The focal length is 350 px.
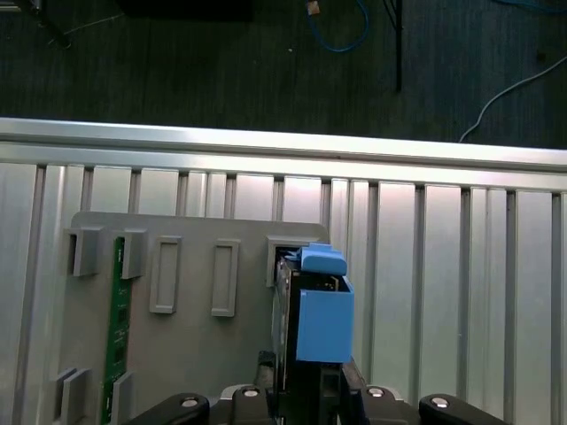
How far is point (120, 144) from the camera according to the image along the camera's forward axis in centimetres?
29.2

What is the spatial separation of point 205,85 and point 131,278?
38.80 inches

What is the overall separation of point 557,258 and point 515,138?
105.6 cm

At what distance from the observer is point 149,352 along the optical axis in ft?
0.888

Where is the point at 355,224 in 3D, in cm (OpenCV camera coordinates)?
(5.9, 0.7, 29.0)

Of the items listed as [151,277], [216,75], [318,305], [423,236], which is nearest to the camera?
[318,305]

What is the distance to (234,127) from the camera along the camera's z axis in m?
1.119

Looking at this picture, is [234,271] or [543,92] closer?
[234,271]

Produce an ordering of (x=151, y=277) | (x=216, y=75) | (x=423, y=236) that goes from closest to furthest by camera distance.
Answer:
(x=151, y=277)
(x=423, y=236)
(x=216, y=75)

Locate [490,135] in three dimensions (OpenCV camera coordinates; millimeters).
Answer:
(686, -270, 1153)

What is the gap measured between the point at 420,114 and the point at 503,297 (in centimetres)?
98.6

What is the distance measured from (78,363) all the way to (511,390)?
1.142 feet

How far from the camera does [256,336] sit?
0.897 ft

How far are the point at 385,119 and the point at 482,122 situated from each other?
328mm

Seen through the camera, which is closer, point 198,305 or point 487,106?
point 198,305

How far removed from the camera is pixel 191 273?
275 mm

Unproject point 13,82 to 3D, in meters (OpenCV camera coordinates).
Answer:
(-0.869, -0.430, 1.114)

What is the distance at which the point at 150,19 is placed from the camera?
3.728 feet

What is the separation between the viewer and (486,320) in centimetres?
28.8

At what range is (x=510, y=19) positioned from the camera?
1186mm

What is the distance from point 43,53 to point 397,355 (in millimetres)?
1369

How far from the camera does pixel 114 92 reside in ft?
3.663
